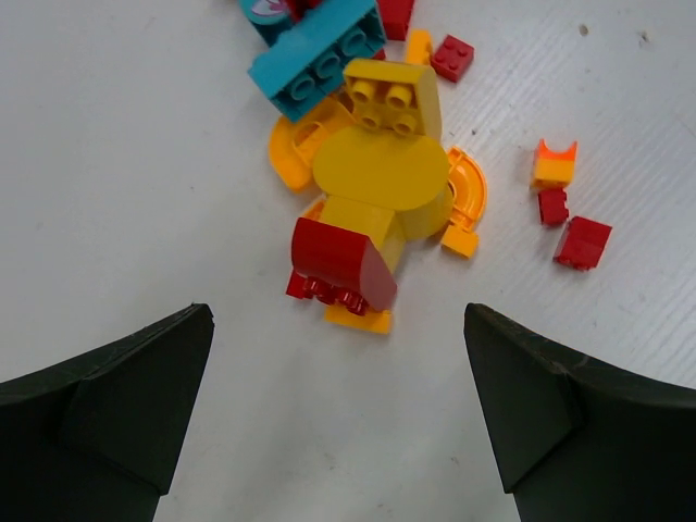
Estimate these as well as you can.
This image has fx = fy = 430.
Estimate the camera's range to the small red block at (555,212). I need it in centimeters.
approx. 19.8 centimeters
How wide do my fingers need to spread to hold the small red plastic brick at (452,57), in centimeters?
approx. 1.8 centimeters
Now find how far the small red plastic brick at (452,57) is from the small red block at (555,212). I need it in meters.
approx. 0.092 meters
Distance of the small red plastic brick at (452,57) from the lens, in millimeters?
approx. 212 millimeters
